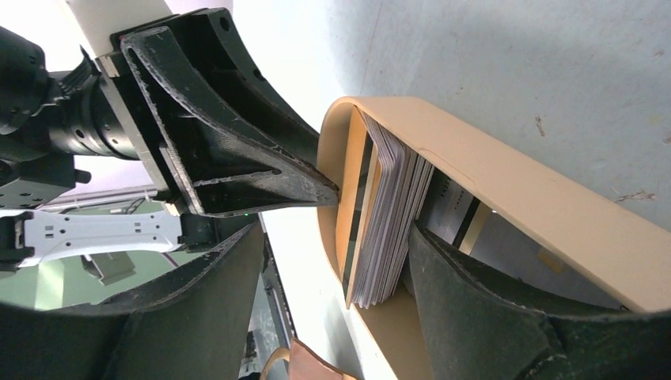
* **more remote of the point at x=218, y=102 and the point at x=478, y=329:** the point at x=218, y=102
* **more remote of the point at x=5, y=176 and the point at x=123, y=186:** the point at x=123, y=186
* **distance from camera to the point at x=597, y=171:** 10 centimetres
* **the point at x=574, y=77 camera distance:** 10 centimetres
